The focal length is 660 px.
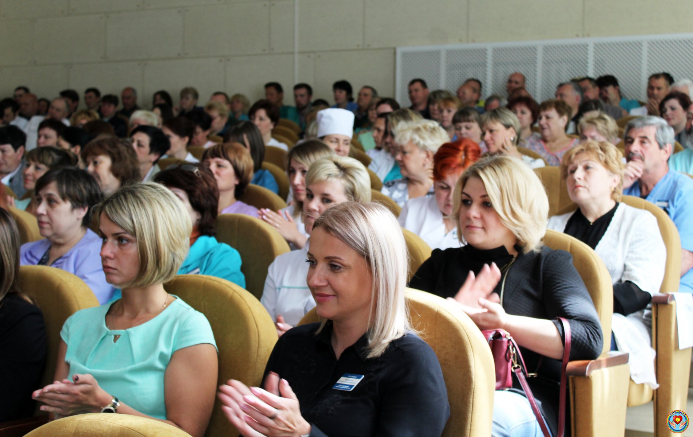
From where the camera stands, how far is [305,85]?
25.5 ft

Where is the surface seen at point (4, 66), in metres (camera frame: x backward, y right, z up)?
(-9.66, -5.01, 2.22)

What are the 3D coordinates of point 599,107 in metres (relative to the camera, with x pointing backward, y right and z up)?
(-5.28, 2.03, 0.89)

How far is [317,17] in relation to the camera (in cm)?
809

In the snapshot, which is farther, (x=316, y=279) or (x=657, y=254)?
(x=657, y=254)

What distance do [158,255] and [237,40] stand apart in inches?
289

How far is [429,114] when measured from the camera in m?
6.58

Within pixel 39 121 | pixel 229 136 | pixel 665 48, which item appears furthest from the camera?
pixel 39 121

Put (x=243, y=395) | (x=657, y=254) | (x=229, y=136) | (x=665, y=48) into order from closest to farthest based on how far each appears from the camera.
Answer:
(x=243, y=395), (x=657, y=254), (x=229, y=136), (x=665, y=48)

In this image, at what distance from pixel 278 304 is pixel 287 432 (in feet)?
3.91

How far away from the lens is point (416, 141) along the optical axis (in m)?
3.37

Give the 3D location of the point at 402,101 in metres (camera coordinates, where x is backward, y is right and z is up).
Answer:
(-7.81, 0.66, 1.39)

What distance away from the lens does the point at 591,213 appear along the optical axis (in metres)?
2.42

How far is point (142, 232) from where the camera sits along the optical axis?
1.62 m

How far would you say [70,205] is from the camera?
2.50m

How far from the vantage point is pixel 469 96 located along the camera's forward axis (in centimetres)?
686

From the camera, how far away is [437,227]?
8.95ft

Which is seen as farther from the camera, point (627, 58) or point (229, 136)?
point (627, 58)

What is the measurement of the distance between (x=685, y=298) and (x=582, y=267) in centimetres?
62

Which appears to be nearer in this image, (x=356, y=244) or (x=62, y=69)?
(x=356, y=244)

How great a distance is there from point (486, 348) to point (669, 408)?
1.22 meters

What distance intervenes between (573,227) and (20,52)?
9319 millimetres

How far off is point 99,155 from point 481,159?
2.26 m
